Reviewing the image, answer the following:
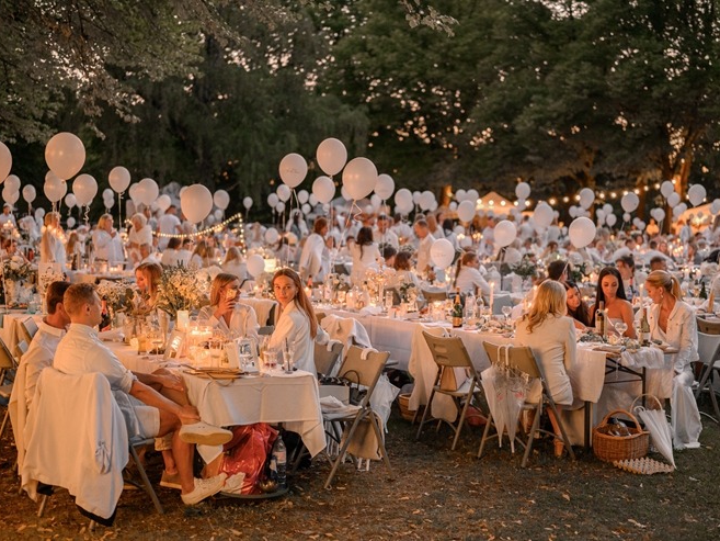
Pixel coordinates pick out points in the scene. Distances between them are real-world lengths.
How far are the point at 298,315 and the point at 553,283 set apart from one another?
198 cm

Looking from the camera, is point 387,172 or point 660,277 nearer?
point 660,277

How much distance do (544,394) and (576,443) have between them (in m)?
0.61

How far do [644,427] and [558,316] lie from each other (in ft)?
3.73

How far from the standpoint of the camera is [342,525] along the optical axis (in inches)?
231

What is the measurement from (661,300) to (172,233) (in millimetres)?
14567

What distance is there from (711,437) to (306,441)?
3.74 metres

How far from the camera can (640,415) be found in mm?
7270

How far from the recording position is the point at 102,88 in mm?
10885

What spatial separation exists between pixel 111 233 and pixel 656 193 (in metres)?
32.0

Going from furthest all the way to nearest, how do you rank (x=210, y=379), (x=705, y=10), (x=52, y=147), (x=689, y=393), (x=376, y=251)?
(x=705, y=10), (x=376, y=251), (x=52, y=147), (x=689, y=393), (x=210, y=379)

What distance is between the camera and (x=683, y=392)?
25.2ft

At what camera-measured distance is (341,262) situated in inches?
711

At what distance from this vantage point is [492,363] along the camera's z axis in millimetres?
7507

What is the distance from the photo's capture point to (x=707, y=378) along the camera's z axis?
8.33m

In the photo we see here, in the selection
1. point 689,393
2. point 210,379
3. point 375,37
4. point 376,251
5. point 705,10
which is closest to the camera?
point 210,379

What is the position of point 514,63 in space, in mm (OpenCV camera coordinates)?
(5229, -7009, 32449)

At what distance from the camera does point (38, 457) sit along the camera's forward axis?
5.90 m

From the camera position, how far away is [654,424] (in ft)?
23.8

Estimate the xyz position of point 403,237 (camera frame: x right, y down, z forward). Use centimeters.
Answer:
(96, -72, 2108)

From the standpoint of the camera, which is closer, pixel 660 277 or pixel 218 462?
pixel 218 462

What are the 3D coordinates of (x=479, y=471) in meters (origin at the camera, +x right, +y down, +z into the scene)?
(0.88, 1.47, 7.05)

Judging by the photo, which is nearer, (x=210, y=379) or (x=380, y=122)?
(x=210, y=379)
